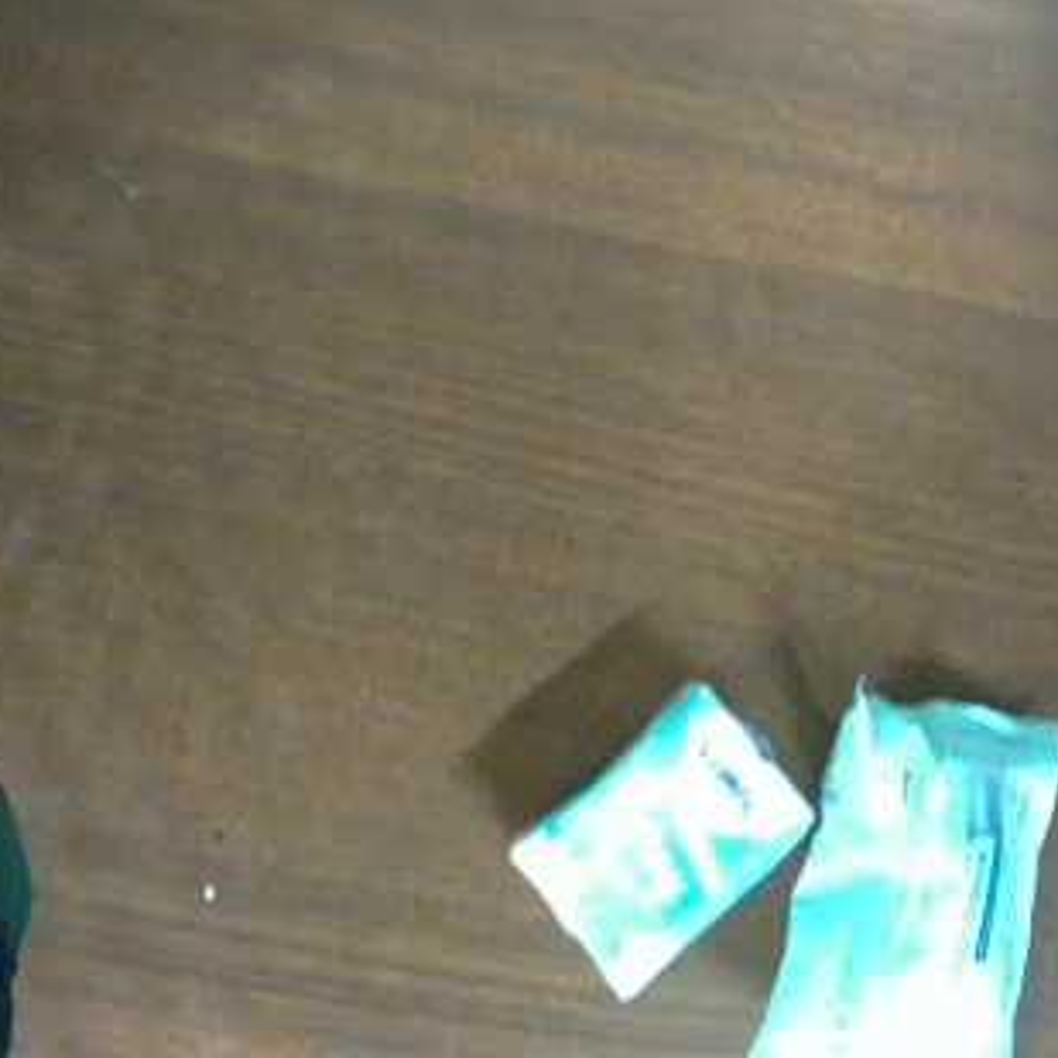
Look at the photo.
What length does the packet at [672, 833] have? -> 0.076 m.
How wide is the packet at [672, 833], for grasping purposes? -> 0.052 m.
